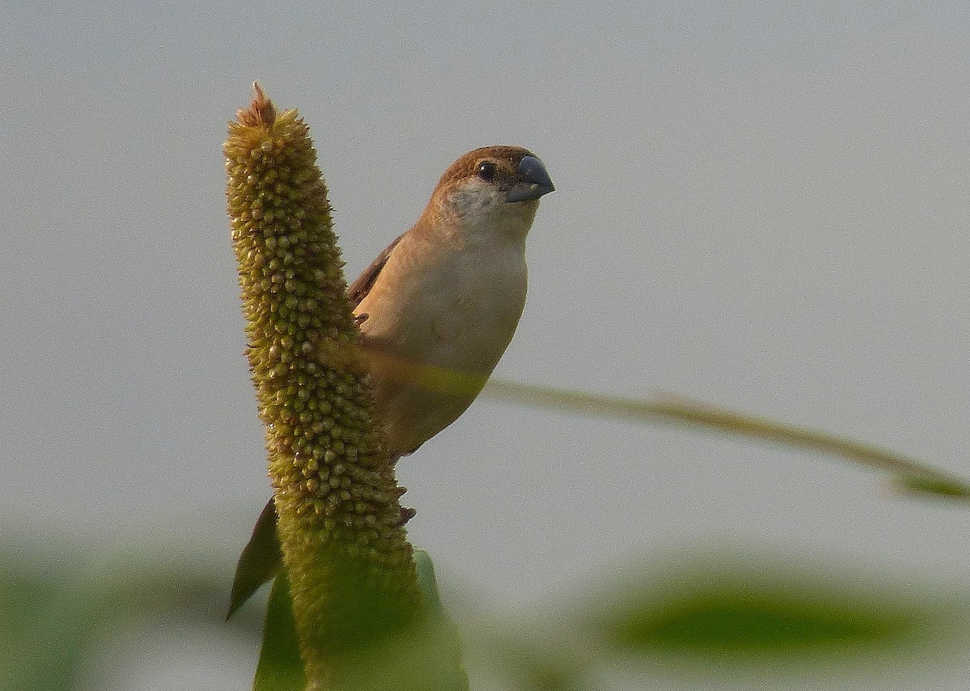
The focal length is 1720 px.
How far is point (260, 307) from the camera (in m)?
0.230
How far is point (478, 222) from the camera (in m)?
0.350
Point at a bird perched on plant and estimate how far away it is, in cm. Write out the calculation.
Location: (436, 310)
Edge pixels: (229, 612), (529, 154)
Size in the image = √((529 − 229)² + (612 − 154)²) = 548 px
True size ≈ 10.6 cm
Depth = focal length × true size ÷ size in the image = 1720 × 10.6 ÷ 548 = 33.3 cm
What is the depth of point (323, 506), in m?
0.220
